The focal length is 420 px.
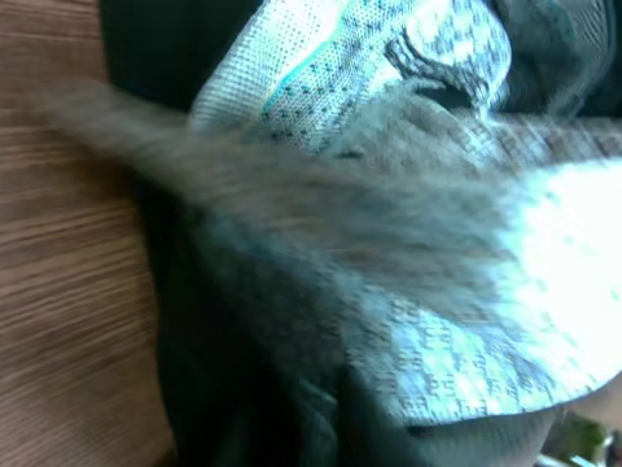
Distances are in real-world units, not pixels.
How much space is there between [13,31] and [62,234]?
5.6 cm

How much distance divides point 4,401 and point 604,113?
0.29 meters

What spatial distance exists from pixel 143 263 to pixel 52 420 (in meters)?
0.06

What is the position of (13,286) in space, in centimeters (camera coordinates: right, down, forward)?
(-8.4, 1.5, 11.5)

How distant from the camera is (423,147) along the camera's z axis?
0.440ft

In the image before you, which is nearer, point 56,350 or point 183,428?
point 56,350

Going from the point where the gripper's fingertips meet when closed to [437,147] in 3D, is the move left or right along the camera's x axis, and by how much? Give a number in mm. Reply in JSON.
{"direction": "right", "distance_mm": 43}

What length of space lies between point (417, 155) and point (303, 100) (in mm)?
39

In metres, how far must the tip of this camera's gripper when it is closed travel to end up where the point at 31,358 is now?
0.08

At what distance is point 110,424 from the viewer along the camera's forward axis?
141 mm

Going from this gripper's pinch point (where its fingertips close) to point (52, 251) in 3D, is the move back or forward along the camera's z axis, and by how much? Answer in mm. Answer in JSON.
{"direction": "forward", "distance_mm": 27}

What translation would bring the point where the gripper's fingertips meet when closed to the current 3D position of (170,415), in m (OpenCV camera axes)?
(-0.050, 0.035, 0.062)

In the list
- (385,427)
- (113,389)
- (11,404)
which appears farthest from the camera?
(113,389)

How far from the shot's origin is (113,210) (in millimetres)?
134

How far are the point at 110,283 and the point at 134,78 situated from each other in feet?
0.21

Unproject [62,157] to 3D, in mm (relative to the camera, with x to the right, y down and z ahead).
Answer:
(-73, -22, 121)

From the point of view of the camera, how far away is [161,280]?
0.477 ft

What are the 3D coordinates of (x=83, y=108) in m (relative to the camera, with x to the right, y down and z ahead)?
(-0.068, -0.037, 0.123)

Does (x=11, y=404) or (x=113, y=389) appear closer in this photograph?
(x=11, y=404)

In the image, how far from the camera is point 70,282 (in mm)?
127

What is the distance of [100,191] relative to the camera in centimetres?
13.1

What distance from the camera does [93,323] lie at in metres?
0.13

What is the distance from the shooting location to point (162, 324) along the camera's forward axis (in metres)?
0.15

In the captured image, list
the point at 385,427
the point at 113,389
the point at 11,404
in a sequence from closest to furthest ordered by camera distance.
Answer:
the point at 385,427 → the point at 11,404 → the point at 113,389

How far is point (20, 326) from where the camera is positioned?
0.12 m

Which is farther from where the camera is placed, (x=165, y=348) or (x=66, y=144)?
(x=165, y=348)
